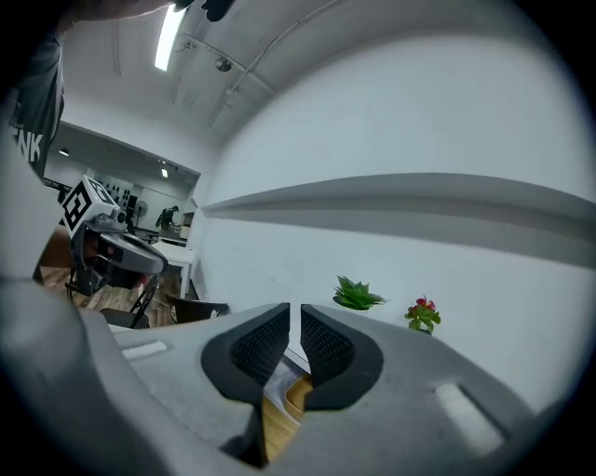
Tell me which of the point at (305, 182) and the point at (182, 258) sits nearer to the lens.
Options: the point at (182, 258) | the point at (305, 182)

the point at (305, 182)

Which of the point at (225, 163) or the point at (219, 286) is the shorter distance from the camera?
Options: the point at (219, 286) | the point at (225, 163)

the point at (219, 286)

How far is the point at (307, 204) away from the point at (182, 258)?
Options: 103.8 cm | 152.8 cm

152.8 cm

